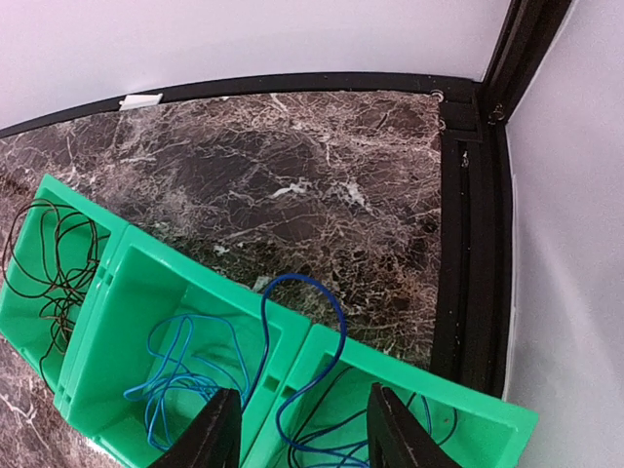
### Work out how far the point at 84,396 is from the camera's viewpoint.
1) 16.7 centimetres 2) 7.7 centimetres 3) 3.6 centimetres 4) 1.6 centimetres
1

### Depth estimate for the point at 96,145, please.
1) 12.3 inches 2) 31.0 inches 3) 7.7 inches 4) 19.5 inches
1

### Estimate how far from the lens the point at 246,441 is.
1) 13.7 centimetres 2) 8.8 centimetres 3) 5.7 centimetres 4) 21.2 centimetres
1

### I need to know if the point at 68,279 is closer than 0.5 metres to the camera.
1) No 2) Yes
2

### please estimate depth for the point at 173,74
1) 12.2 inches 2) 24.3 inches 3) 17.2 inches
1

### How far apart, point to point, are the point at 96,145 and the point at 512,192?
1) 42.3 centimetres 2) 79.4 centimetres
1

